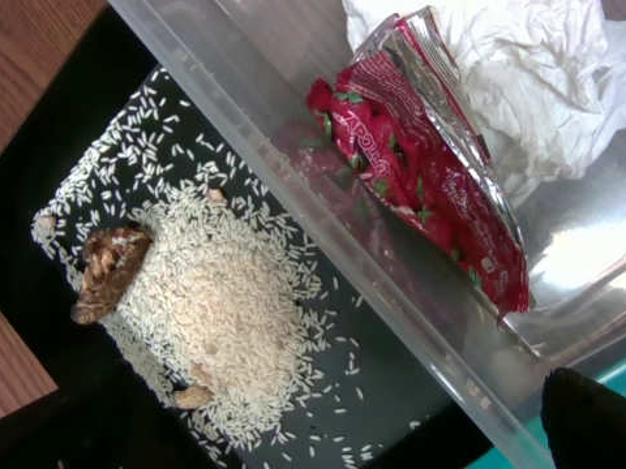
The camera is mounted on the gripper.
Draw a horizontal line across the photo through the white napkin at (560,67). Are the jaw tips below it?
yes
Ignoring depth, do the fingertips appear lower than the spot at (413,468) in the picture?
no
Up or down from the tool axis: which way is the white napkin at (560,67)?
up
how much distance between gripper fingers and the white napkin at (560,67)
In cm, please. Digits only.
14.8
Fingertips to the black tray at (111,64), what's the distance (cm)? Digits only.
22.1
